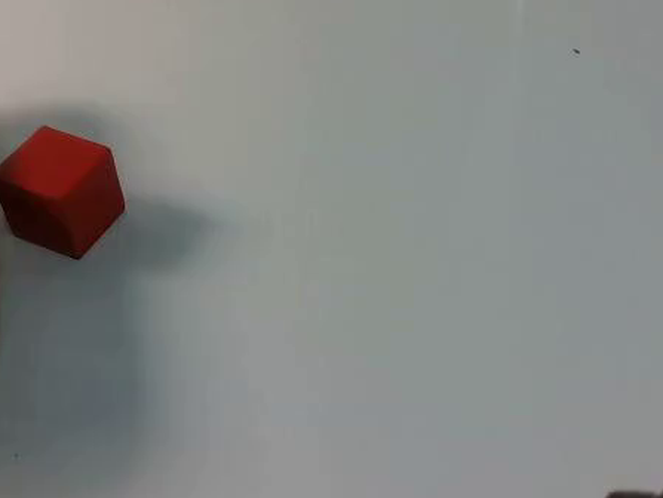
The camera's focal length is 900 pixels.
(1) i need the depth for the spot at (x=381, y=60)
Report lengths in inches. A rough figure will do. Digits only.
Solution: 26
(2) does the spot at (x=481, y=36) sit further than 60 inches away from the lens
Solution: No.
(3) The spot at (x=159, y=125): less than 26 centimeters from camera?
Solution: No.
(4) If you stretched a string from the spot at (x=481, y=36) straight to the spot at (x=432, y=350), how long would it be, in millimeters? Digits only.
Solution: 304
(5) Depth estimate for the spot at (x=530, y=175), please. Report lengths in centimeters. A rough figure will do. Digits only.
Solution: 58
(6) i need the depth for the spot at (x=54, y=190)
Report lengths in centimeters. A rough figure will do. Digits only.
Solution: 50
